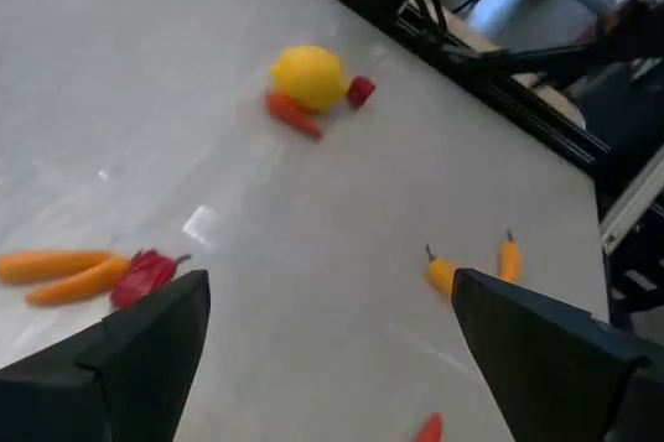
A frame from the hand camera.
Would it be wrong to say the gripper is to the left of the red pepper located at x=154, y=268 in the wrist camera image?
yes
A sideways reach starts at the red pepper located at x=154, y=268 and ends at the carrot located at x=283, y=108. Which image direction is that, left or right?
right
